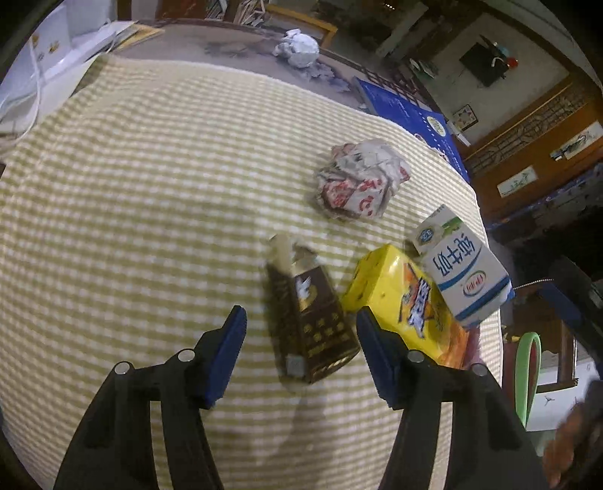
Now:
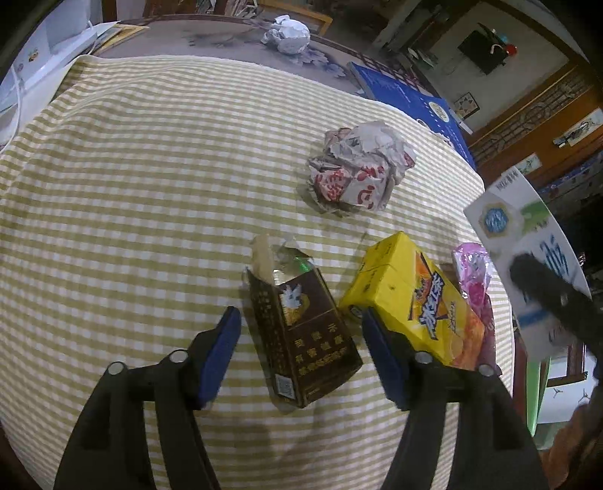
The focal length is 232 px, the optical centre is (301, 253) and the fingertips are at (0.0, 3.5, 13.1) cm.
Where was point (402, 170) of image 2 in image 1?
[398, 183]
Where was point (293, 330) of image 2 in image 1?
[303, 316]
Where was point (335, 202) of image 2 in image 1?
[340, 209]
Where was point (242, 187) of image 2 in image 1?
[257, 192]
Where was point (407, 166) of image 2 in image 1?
[403, 179]
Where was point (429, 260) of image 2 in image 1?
[416, 268]
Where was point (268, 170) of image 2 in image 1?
[280, 178]
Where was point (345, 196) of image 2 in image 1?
[348, 204]
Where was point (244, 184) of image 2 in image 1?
[258, 189]
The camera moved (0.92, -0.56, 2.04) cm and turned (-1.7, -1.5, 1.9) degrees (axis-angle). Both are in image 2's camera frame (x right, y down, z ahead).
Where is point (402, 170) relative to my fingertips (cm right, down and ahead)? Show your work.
In image 1: (398, 183)
Lens distortion: too large to triangulate
Estimated depth ≈ 13.7 cm
Right of the camera ≈ 6.7 cm
Down from the camera ≈ -5.6 cm
Offset = (right, down, depth) - fingertips = (6.7, -5.6, 13.7) - (0.0, 3.5, 13.1) = (6.7, -9.1, 0.6) cm
Is that point where the fingertips would close? no
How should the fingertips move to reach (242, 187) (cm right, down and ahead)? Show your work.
In image 1: (257, 192)
Lens distortion: small
Corrected for the turn = (257, 192) rotated by (1.7, 1.5, -1.9) degrees = (261, 186)
Shift in x = 261 - 242 = 19 px
Pixels from centre = 261 - 301 = -40 px
Depth = (focal length * move right - pixels from centre * move ahead) / shift = (232 * 0.92 - (-40) * 2.04) / 19 = (213.44 - (-81.6)) / 19 = 295.04 / 19 = 15.5 cm
Right of the camera ≈ -4.1 cm
Down from the camera ≈ -4.7 cm
Offset = (right, down, depth) - fingertips = (-4.1, -4.7, 15.5) - (0.0, 3.5, 13.1) = (-4.1, -8.2, 2.4) cm
Is that point where the fingertips would close? no
